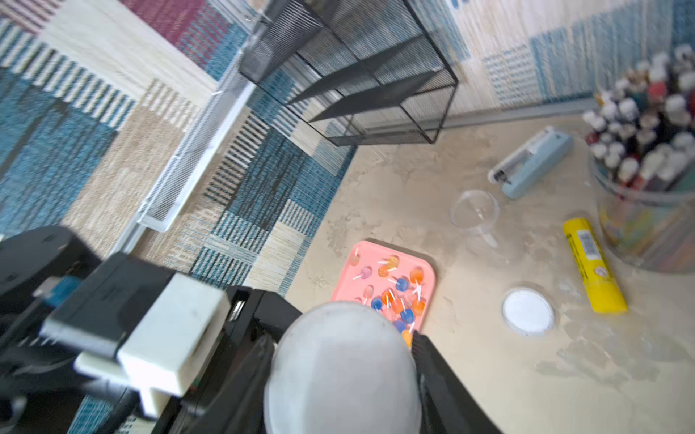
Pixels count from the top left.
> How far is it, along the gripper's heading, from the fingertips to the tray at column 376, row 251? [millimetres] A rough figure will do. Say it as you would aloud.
Three hundred seventy-seven millimetres
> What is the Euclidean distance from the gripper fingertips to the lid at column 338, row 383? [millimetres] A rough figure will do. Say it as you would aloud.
Twenty millimetres
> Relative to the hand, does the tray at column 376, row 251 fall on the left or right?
Right
